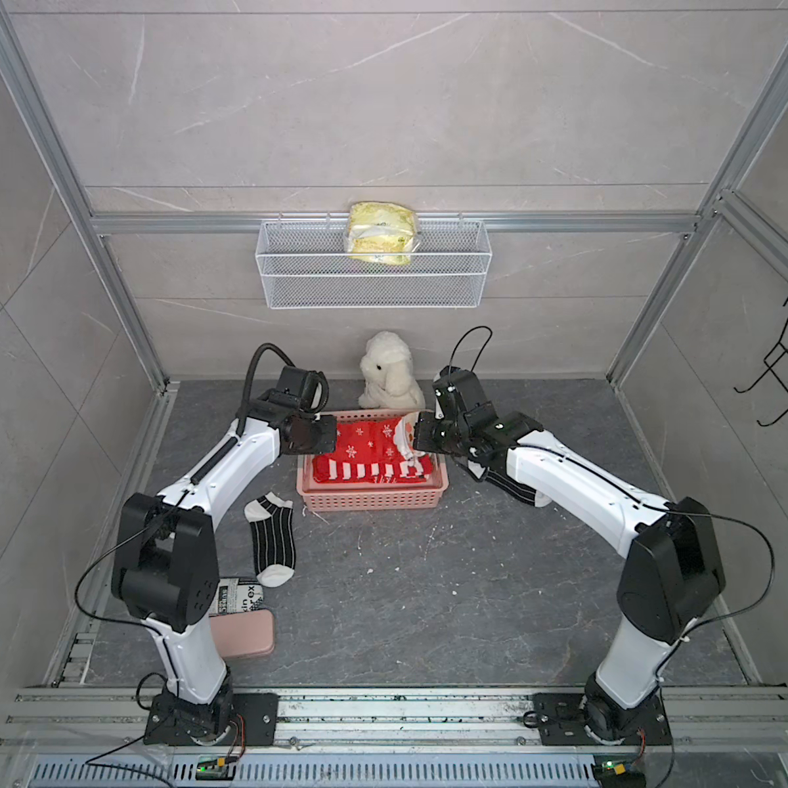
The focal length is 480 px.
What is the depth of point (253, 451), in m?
0.597
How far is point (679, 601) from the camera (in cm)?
47.2
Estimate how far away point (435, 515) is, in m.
0.984
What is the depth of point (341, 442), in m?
0.960
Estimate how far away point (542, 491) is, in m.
0.587
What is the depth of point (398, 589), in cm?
88.9
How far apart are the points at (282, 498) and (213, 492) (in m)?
0.486
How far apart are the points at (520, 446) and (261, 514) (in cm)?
58.3
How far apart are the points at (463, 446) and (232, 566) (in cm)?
52.9
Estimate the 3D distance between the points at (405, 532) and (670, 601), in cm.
54.8
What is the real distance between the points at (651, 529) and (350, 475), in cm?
61.7
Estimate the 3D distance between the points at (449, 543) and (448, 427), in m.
0.304
